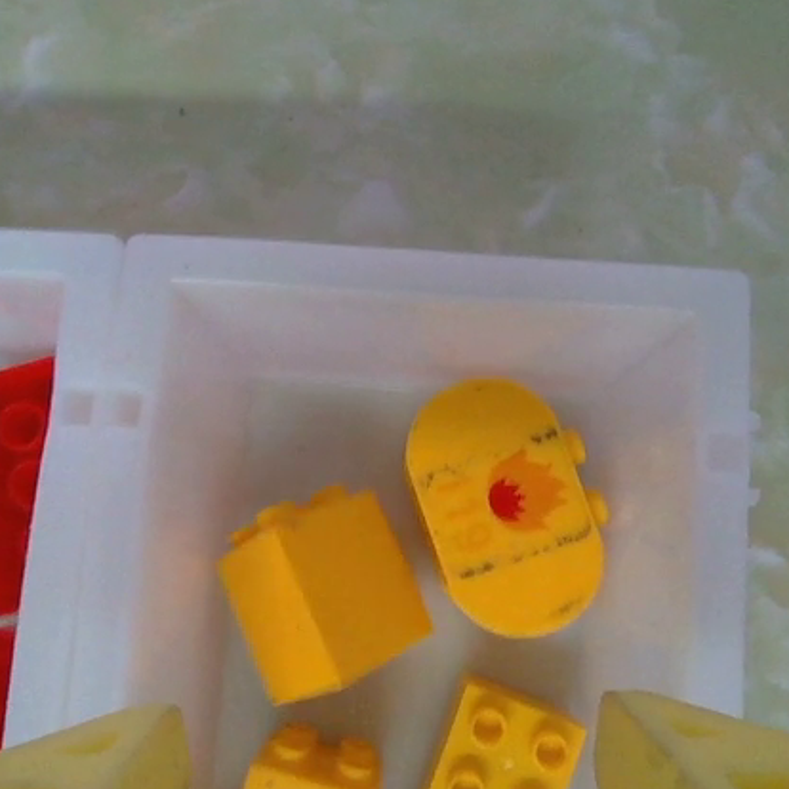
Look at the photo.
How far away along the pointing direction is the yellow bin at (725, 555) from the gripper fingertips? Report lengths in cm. About 4.3 cm along the axis.
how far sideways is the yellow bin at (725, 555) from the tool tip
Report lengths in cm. Roughly 6.1 cm right for the yellow bin at (725, 555).
